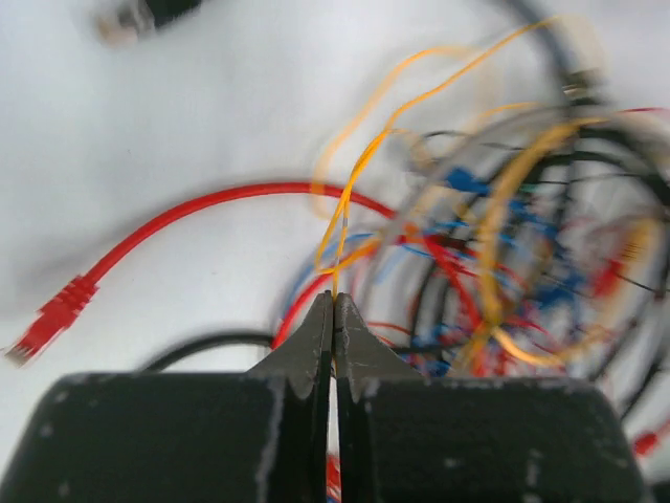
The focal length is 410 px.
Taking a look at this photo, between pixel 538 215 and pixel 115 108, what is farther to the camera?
pixel 538 215

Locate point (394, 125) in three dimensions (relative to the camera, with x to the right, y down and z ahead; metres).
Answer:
(0.031, -0.072, 0.226)

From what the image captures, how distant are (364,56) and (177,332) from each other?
175 millimetres

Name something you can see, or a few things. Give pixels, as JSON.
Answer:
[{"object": "thin orange wire", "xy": [348, 190]}]

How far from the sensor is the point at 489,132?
0.245 m

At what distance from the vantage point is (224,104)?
0.194 metres

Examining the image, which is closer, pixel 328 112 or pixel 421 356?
pixel 328 112

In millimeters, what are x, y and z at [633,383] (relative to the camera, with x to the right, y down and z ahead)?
(267, 116, 366)

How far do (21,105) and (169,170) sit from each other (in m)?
0.061

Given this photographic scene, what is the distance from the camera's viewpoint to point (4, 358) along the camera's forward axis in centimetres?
19.1

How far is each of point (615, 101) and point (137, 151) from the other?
0.298 meters

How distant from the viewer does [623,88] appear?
0.274m

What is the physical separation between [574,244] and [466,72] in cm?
15.1

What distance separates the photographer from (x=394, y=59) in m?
0.216

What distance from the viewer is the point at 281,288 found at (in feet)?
0.750

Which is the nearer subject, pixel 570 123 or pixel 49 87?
pixel 49 87

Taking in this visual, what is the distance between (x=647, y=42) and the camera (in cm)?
27.0

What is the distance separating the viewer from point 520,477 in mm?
30
